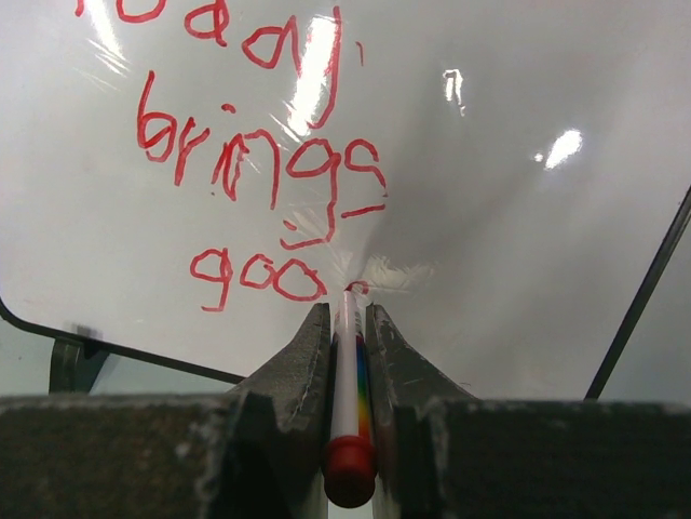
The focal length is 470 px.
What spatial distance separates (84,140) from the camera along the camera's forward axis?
0.199 metres

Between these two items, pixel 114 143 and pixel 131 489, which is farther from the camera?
pixel 114 143

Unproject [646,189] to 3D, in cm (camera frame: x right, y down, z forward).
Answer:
(11.8, -2.7, 17.9)

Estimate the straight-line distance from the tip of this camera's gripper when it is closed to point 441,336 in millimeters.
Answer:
76

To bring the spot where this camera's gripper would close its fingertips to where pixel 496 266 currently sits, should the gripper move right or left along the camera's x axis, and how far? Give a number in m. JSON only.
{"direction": "right", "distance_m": 0.062}

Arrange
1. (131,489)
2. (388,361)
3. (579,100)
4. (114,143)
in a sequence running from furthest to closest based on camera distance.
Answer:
(114,143) > (579,100) > (388,361) > (131,489)

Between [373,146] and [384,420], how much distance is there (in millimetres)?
138

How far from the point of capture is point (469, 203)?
0.189 metres

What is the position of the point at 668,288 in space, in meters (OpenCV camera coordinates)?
(0.215, 0.019, 0.302)

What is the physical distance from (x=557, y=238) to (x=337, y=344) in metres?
0.116

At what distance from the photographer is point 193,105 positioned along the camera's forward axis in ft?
0.620

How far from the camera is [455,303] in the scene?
204mm

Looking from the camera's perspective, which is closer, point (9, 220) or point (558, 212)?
point (558, 212)

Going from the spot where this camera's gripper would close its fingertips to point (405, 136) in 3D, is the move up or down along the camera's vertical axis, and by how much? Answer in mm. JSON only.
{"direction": "up", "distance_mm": 66}

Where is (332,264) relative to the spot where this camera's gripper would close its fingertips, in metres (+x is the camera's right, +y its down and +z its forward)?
(-0.008, -0.016, 0.056)

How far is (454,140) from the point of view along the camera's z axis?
182 millimetres

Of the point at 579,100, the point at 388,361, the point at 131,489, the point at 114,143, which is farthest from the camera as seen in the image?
the point at 114,143

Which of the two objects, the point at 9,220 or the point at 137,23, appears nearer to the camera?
the point at 137,23

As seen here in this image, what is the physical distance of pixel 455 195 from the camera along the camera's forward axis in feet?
0.619

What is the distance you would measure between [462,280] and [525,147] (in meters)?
0.060

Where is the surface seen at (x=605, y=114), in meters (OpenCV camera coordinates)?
(0.098, -0.055, 0.172)

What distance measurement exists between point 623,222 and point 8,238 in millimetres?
273

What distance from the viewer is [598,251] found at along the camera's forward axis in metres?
0.189

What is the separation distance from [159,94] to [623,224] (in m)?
0.195

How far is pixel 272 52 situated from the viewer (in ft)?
0.587

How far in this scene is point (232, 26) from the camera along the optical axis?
0.177 metres

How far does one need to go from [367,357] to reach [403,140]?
104 millimetres
